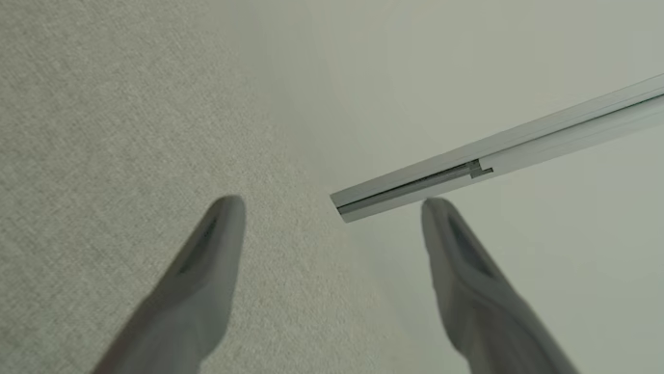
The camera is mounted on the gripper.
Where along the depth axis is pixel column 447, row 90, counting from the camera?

691mm

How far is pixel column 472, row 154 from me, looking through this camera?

733mm

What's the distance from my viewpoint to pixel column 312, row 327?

321mm

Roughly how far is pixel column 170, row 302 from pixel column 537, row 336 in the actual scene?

57mm

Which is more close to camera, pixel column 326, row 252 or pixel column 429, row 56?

pixel column 326, row 252

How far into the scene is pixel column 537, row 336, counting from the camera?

69mm

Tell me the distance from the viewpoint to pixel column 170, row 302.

77mm

